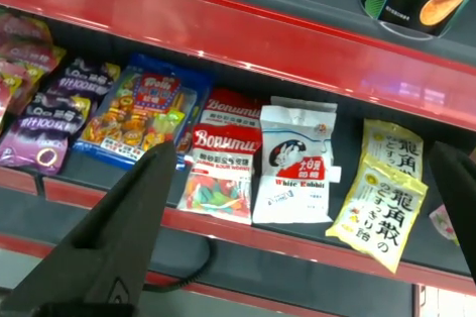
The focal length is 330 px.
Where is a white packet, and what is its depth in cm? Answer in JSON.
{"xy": [291, 202], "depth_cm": 58.3}
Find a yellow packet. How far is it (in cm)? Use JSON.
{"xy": [381, 207], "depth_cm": 61.1}
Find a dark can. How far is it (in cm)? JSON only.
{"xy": [417, 6], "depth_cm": 20.1}
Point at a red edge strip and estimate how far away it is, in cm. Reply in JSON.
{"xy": [27, 247], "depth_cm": 89.3}
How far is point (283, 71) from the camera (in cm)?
23.7
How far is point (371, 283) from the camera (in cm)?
95.2
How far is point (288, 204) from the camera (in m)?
0.582
